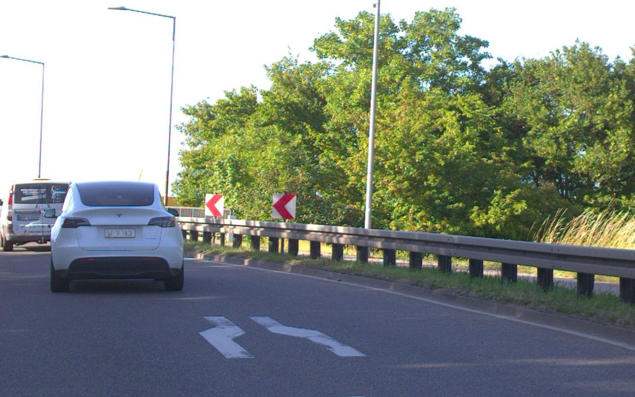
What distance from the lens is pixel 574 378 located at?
12809mm

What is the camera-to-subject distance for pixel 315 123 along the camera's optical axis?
59698 millimetres

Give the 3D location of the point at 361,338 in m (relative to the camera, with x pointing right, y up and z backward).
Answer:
(0.45, -1.42, -16.27)

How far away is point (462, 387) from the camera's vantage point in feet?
40.0

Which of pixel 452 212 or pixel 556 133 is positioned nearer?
pixel 452 212

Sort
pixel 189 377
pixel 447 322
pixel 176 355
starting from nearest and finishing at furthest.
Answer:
pixel 189 377
pixel 176 355
pixel 447 322

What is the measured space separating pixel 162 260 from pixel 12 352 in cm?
739

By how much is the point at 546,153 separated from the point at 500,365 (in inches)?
1739

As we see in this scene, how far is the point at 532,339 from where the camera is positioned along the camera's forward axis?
16.3m

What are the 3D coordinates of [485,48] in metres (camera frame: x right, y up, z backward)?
(6.53, 5.82, -61.95)

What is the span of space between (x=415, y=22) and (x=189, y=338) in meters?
47.0

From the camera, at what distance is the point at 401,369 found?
13.4 m

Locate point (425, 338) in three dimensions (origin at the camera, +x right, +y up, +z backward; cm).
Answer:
(111, -143, -1627)

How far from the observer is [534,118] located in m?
59.0

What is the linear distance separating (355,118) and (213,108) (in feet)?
24.3

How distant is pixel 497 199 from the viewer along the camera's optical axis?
49.8 m

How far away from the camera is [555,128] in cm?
5815

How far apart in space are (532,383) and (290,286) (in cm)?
1278

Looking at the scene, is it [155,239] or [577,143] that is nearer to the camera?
[155,239]

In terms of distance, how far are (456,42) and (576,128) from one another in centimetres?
653

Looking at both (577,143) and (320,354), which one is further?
(577,143)

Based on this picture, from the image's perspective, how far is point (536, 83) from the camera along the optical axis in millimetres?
59884

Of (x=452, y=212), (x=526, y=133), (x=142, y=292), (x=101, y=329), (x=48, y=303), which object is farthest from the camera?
(x=526, y=133)
